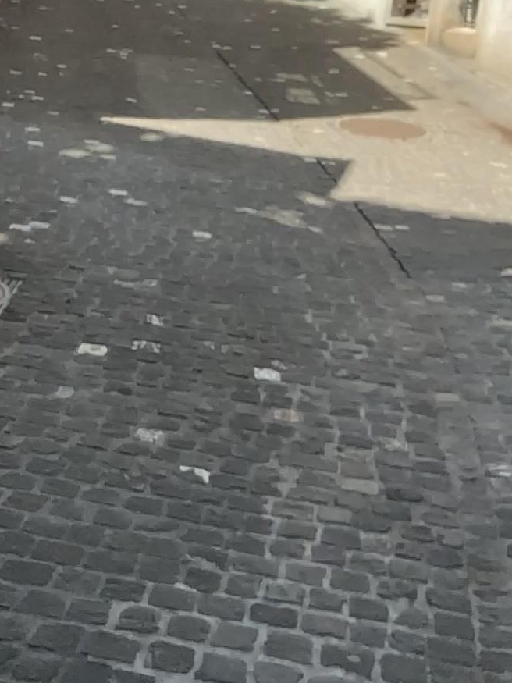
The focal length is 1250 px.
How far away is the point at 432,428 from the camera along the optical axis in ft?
12.7

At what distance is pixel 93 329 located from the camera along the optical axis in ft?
14.2

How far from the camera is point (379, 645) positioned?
2592mm

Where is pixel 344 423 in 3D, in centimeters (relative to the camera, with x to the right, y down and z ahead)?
(27, 25, 381)

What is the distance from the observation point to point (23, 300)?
14.9ft

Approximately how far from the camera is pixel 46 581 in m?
2.66

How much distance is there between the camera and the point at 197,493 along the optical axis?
3180 mm

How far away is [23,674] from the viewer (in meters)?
2.32

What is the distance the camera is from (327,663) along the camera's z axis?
2.50 metres

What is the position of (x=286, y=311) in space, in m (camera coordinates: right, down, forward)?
(0.12, -0.11, 4.86)

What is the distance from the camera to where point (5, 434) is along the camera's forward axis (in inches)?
132
